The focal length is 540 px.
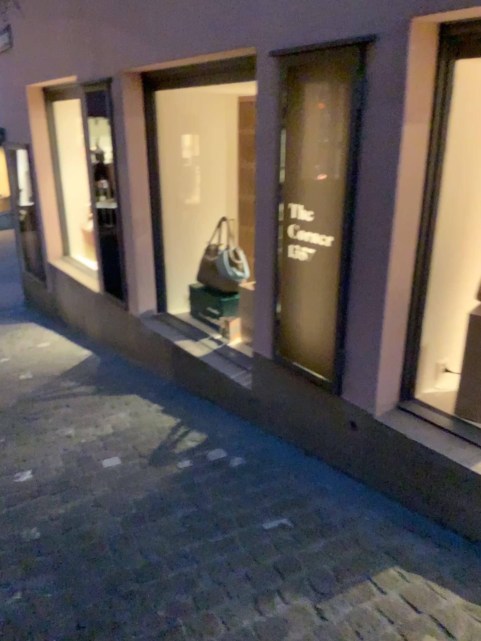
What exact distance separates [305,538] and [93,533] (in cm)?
84

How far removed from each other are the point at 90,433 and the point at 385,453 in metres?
1.67

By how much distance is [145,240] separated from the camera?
4.01 m

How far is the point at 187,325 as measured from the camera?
3.80 metres

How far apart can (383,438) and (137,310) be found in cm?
236

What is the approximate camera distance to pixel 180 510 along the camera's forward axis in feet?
7.31

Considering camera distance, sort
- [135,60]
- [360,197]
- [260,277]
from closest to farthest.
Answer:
[360,197] < [260,277] < [135,60]

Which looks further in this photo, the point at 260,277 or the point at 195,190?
the point at 195,190

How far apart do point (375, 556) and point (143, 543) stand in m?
0.86

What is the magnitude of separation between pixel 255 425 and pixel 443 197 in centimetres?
153

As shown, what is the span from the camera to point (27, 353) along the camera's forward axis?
4.77 meters

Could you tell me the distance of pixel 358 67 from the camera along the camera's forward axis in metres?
1.92

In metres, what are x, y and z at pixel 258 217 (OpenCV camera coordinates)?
(0.09, -0.46, 2.59)

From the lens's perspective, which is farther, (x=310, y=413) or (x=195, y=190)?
(x=195, y=190)

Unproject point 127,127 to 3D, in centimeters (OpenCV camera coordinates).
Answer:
(-78, -129, 373)

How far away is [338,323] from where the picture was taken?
2.27 metres

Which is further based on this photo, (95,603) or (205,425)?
(205,425)

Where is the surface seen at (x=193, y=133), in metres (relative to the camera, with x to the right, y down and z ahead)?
(-0.35, -1.36, 4.03)

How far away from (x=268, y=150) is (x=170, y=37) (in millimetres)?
1029

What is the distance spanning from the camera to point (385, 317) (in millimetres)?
2156

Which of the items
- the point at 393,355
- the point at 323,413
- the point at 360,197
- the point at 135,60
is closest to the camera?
the point at 360,197

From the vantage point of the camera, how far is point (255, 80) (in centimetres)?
241

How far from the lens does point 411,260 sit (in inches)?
84.9
